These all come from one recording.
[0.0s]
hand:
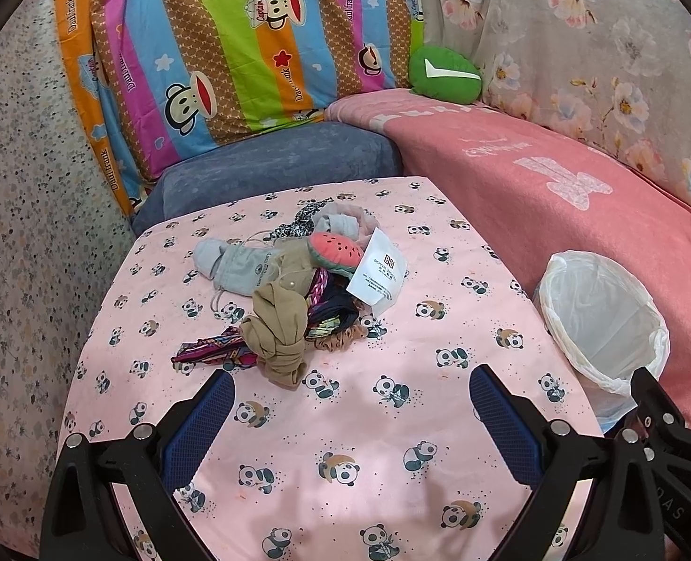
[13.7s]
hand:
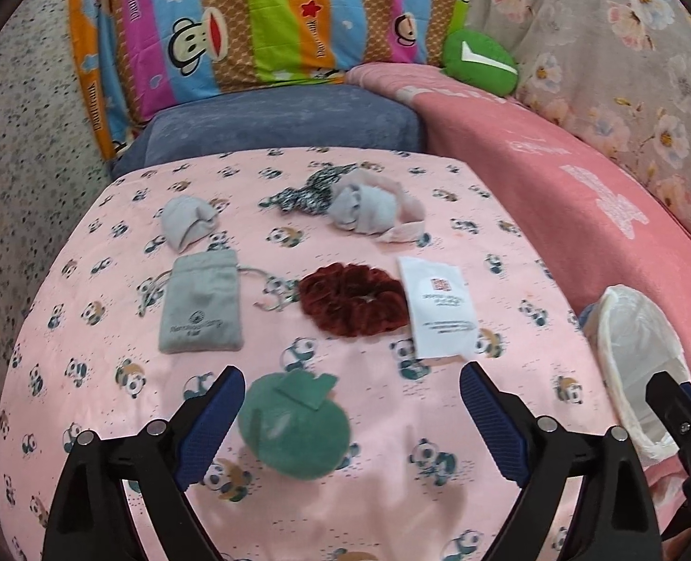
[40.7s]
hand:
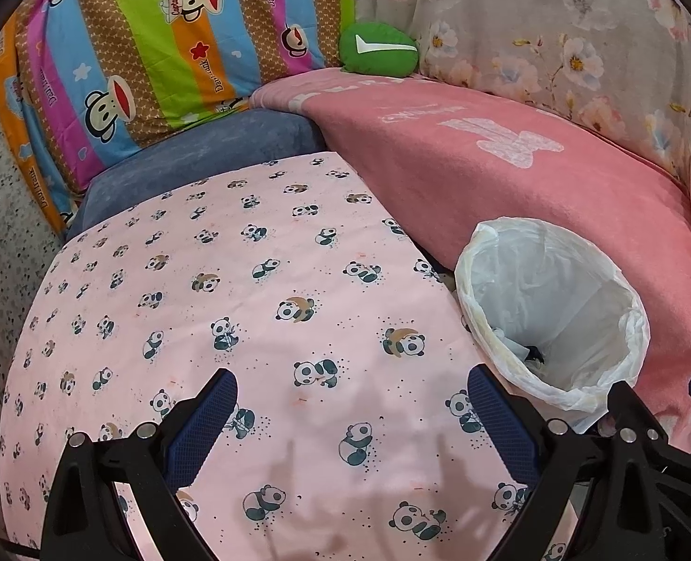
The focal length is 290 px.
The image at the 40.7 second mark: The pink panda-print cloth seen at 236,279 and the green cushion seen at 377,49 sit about 47.6 inches from each other.
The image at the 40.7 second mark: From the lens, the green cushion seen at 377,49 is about 37.1 inches away.
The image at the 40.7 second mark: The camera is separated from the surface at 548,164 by 15.6 inches.
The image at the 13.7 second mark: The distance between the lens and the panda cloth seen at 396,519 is 5.3 inches.
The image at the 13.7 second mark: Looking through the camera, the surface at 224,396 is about 3.7 inches away.
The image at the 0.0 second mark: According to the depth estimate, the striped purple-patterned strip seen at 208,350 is 11.1 inches from the camera.
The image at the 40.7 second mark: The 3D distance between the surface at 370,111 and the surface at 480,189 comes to 13.0 inches.
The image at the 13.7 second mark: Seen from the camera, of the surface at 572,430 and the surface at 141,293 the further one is the surface at 141,293.
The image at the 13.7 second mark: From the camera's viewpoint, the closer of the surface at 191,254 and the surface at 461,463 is the surface at 461,463.
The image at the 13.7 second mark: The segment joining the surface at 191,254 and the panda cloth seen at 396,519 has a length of 10.8 inches.
